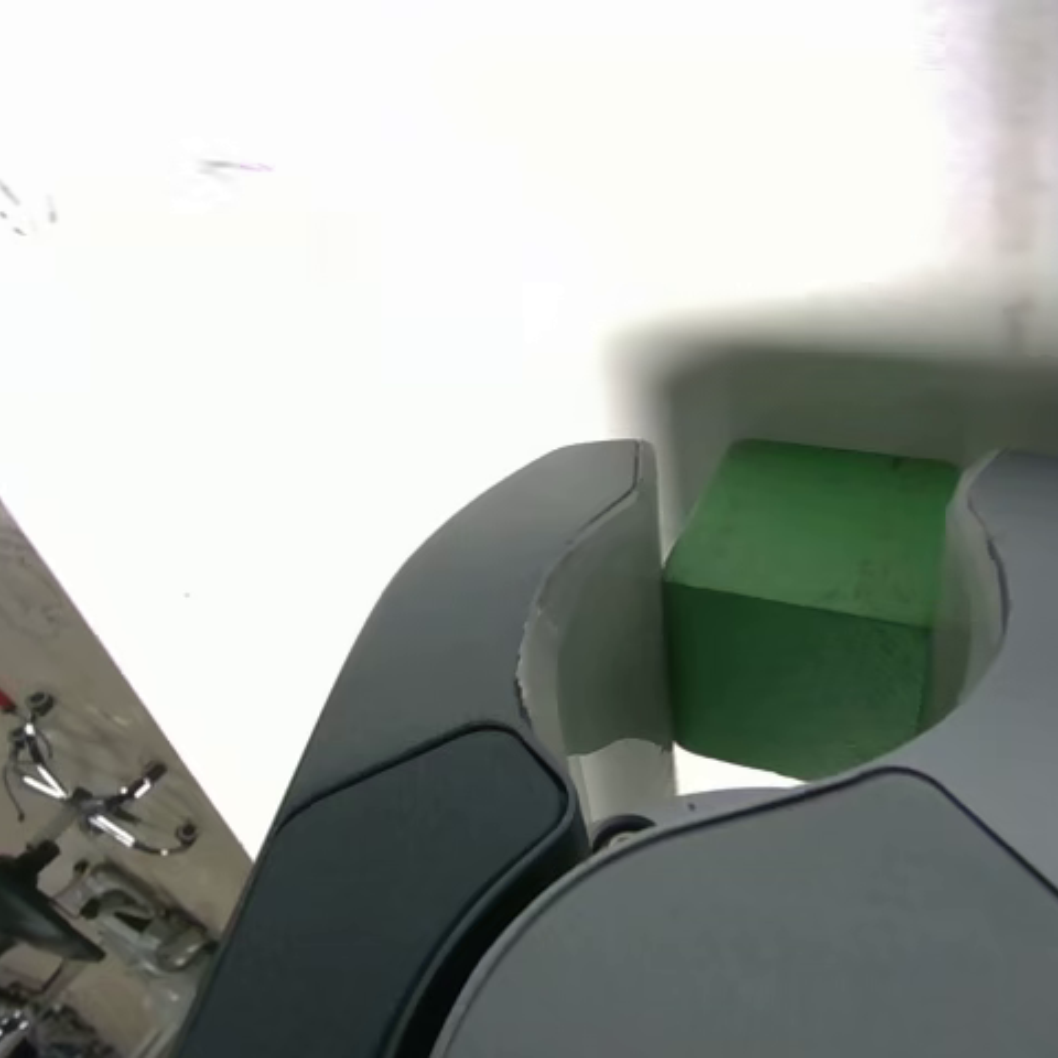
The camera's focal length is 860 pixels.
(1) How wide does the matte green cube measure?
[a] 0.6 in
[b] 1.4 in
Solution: [b] 1.4 in
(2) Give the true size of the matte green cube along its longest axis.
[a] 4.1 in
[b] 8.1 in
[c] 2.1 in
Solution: [c] 2.1 in
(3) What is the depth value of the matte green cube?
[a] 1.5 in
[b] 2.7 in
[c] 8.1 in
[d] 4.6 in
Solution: [d] 4.6 in
